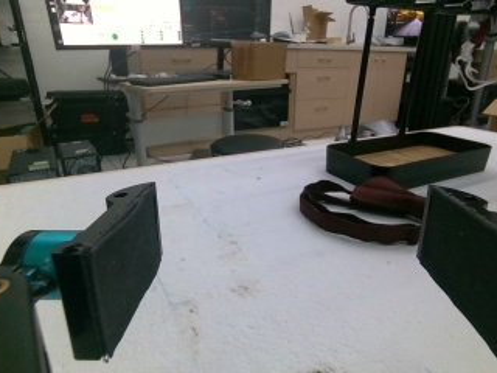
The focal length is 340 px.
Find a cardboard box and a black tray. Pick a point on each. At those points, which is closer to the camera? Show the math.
Cardboard box: pixel (257, 58), depth ≈ 161.1 cm
Black tray: pixel (463, 160), depth ≈ 39.3 cm
Compare the depths: 39.3 < 161.1
Closer to the camera: black tray
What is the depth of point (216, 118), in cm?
203.4
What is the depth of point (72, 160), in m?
1.503
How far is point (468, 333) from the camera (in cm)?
17.5
